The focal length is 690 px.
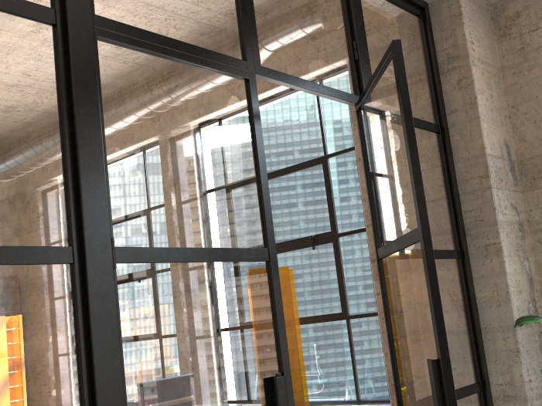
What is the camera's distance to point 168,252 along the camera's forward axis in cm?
231

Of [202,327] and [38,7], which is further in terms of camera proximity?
[202,327]

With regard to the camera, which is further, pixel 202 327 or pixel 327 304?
pixel 327 304

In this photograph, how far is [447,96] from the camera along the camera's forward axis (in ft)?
13.6

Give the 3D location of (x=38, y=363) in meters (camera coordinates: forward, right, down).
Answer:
(1.89, -0.64, 0.45)

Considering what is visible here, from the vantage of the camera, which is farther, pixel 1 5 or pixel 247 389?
pixel 247 389

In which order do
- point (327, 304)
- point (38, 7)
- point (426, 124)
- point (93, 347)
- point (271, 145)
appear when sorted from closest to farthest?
point (93, 347), point (38, 7), point (426, 124), point (327, 304), point (271, 145)

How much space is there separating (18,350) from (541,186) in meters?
3.32

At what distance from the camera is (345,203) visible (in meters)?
5.21

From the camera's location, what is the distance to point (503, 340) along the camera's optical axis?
3822mm

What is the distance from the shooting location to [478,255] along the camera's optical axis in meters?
3.95

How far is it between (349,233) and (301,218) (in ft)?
1.62

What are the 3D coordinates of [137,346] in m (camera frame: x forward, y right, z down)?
(2.15, -0.42, 0.45)

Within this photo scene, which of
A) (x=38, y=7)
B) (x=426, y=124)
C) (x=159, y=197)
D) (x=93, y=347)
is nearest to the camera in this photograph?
(x=93, y=347)

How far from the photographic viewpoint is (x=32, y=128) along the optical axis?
2.04 meters

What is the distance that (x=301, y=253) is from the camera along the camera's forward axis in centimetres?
546

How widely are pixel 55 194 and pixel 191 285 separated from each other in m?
0.58

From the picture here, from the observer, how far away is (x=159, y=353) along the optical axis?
87.0 inches

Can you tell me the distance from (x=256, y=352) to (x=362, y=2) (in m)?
2.07

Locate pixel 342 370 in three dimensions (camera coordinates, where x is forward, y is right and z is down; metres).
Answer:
(5.14, 0.54, 1.26)

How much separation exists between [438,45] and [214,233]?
2.35 meters

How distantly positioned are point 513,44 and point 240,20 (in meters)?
2.23

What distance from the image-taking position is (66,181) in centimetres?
208
